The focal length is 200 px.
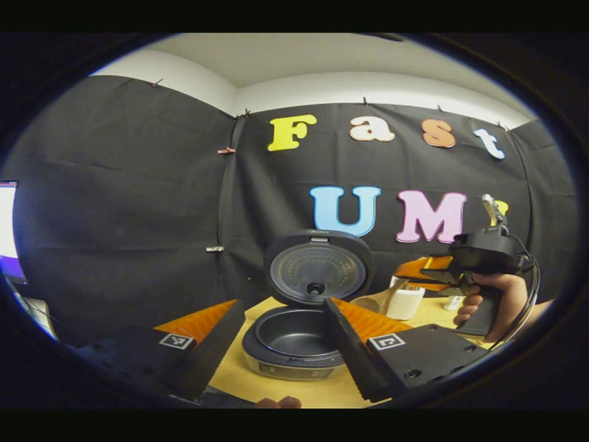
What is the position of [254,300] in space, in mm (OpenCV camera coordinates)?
(-236, 538, 1061)

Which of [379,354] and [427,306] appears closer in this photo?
[379,354]

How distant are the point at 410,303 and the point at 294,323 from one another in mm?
384

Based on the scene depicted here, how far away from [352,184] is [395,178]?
21.6 centimetres

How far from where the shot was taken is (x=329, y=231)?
0.37m

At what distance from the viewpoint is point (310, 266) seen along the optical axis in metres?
0.41

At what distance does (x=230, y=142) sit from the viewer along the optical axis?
40.98 inches

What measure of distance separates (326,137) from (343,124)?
119 mm

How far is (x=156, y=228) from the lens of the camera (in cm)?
72.3

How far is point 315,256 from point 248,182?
0.74 m

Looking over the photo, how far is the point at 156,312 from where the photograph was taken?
2.209ft

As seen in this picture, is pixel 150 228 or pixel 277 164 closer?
pixel 150 228

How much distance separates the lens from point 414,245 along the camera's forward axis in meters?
0.79

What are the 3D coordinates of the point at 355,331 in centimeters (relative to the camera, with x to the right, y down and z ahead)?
(3.6, 7.1, 9.1)

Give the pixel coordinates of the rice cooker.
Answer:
(297, 344)

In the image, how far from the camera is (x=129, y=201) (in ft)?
1.95

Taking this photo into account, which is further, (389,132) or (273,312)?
(389,132)

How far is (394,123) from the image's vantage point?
30.60 inches
